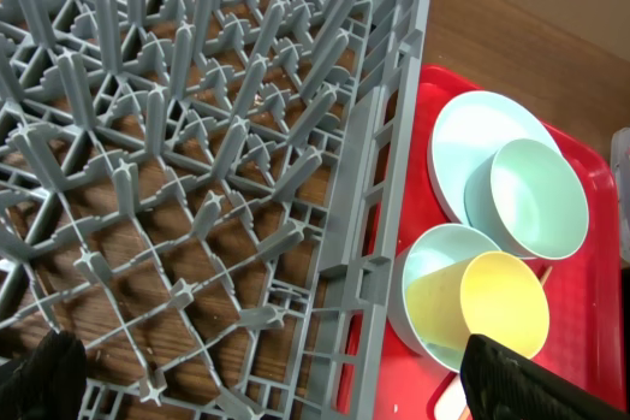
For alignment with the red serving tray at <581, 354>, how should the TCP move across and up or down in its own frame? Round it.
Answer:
It's 31 cm right and 22 cm down.
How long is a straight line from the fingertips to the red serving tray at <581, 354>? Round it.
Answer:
That's about 44 cm.
